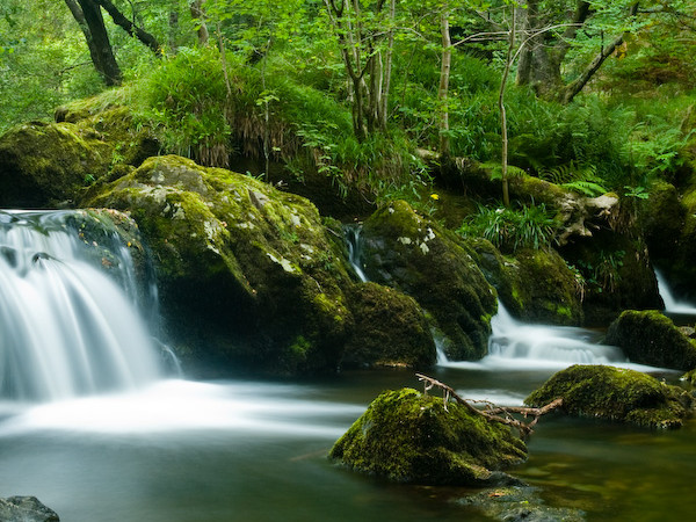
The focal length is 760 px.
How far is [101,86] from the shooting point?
1505cm

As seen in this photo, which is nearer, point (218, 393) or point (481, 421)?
point (481, 421)

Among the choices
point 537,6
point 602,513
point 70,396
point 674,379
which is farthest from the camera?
point 537,6

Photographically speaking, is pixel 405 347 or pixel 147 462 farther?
pixel 405 347

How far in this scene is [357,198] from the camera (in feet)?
37.3

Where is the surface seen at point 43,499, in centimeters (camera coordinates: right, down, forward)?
(-160, 126, 396)

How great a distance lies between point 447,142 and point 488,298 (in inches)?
142

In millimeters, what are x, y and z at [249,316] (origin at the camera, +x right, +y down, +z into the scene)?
(-992, 557, 7695)

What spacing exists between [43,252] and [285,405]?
271 centimetres

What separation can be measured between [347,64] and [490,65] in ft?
22.1

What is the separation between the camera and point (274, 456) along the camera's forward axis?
492cm

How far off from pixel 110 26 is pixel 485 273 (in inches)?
609

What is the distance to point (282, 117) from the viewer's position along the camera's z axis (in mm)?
11383

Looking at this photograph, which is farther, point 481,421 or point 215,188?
point 215,188

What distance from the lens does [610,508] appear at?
3862 millimetres

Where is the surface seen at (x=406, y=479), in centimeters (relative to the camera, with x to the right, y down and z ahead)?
(32, 120, 420)

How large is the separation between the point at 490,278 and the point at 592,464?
6103 millimetres

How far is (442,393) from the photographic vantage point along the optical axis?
271 inches

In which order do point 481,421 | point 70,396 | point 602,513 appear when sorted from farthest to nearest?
1. point 70,396
2. point 481,421
3. point 602,513

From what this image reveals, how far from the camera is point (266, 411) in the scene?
6.26 meters

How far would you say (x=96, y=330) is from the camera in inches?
267

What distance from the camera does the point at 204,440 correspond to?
5321 mm

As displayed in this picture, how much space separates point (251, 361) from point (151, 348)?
110cm
